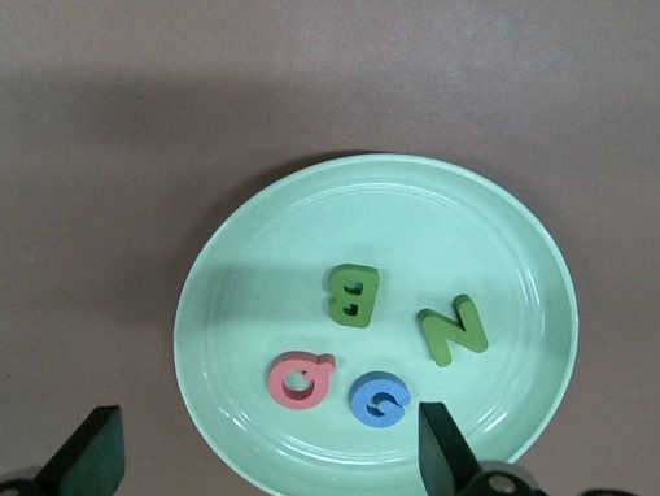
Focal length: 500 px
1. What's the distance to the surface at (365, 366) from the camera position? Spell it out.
Twenty-eight centimetres
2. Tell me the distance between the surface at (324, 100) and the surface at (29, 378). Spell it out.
Twenty-two centimetres
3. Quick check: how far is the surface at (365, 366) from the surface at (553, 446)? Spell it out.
Twelve centimetres
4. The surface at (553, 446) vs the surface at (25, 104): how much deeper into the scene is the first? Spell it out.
Seven centimetres
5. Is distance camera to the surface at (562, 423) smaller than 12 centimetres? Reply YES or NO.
NO
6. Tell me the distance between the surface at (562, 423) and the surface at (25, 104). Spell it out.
Thirty-three centimetres
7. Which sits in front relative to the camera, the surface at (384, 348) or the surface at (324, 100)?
The surface at (324, 100)
